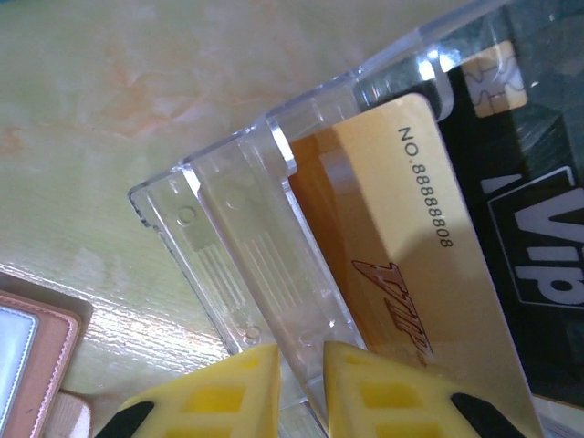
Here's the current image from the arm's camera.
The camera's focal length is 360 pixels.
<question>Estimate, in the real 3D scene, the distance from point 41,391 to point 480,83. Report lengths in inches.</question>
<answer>7.9 in.</answer>
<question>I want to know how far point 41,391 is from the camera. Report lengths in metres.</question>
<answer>0.157 m.</answer>
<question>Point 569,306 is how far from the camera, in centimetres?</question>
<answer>7.2 cm.</answer>
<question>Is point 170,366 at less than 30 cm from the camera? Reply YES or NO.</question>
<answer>YES.</answer>
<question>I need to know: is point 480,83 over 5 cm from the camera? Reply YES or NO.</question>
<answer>YES.</answer>
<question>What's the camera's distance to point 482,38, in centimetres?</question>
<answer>6.2 cm.</answer>
